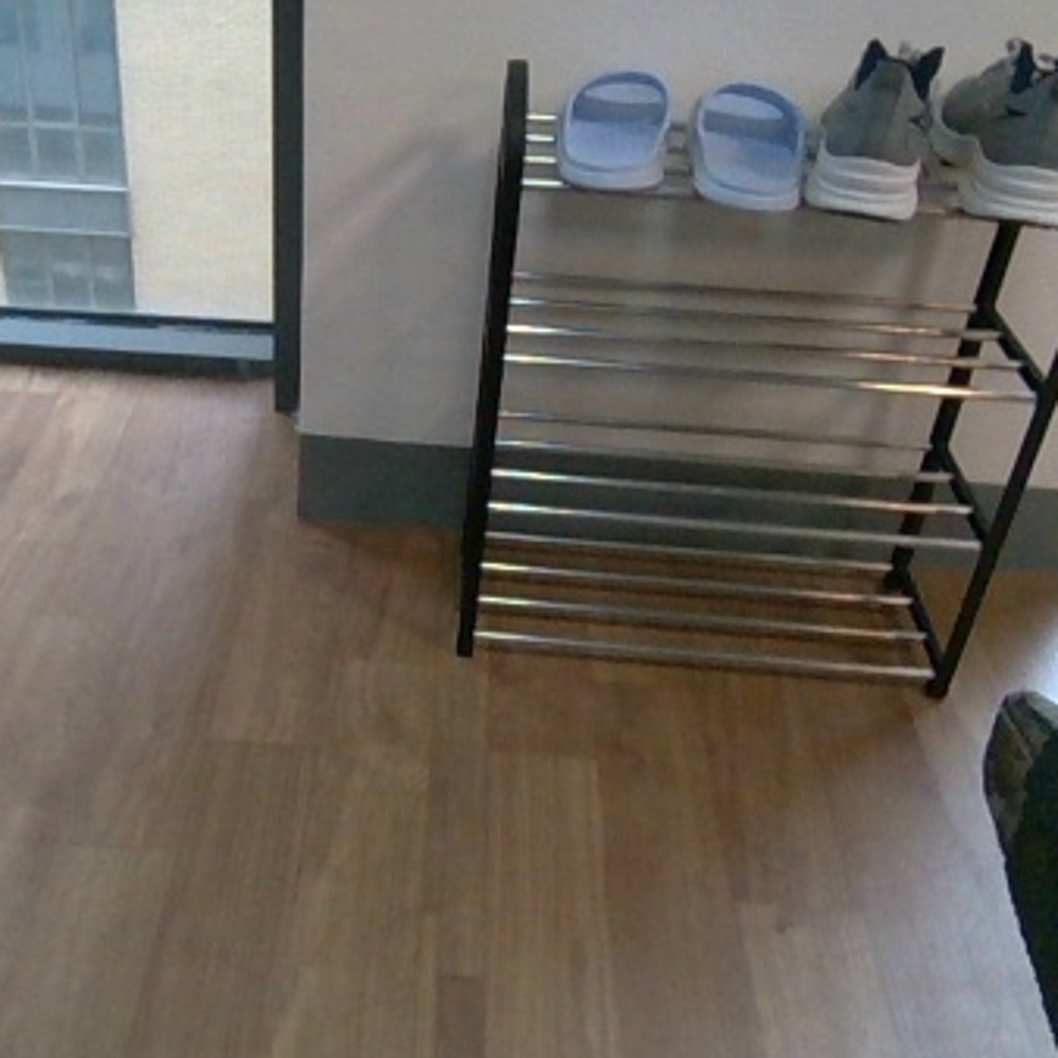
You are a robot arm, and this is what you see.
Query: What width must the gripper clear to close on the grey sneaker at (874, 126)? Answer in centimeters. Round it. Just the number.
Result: 8
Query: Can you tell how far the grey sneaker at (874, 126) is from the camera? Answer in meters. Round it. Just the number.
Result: 0.95
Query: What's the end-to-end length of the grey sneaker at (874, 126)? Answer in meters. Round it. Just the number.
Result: 0.12
